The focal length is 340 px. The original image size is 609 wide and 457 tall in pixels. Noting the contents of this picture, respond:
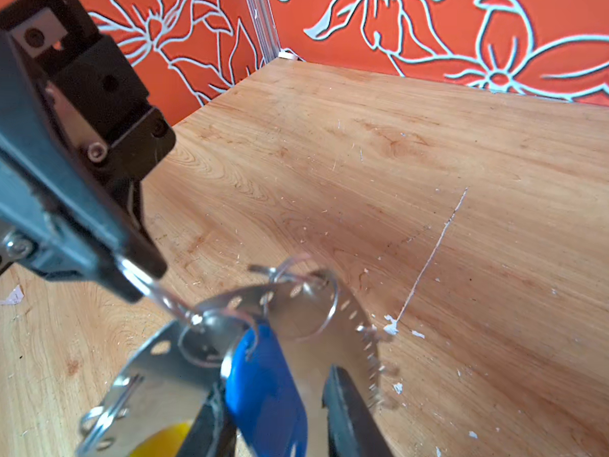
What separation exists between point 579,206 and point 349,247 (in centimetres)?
21.4

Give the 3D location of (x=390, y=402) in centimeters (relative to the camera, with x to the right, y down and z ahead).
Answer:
(6.1, 11.6, 26.7)

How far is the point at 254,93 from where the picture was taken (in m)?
0.681

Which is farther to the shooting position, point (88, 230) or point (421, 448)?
point (421, 448)

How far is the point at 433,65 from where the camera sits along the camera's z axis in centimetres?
55.9

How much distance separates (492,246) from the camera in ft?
1.082

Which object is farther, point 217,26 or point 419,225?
point 217,26

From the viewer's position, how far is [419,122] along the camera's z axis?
480mm

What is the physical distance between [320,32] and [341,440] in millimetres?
738

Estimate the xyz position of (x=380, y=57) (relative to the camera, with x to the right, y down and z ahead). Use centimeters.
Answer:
(13.9, -29.9, 62.0)

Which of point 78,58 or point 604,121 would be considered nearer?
point 78,58

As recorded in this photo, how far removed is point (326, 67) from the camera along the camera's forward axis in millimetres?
682

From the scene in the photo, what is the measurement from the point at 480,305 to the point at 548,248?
0.083m

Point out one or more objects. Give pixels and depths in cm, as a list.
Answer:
- blue tag (269, 418): 8.6 cm

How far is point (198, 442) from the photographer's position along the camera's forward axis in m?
0.072

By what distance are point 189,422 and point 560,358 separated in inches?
10.50

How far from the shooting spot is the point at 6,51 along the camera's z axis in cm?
8.3

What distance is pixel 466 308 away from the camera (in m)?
0.300
